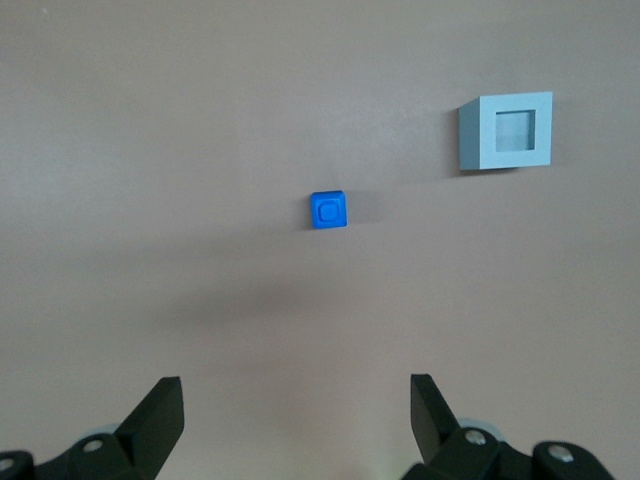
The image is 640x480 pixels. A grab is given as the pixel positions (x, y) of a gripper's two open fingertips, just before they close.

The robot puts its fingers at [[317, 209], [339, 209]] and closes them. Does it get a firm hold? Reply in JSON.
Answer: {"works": false, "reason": "too_narrow"}

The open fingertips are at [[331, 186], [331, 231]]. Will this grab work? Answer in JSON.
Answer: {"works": true}

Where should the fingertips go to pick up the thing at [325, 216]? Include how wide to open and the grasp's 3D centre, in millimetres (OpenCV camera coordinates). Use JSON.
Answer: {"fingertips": [[305, 211], [352, 208]], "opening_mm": 66, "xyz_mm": [6, -43, 541]}

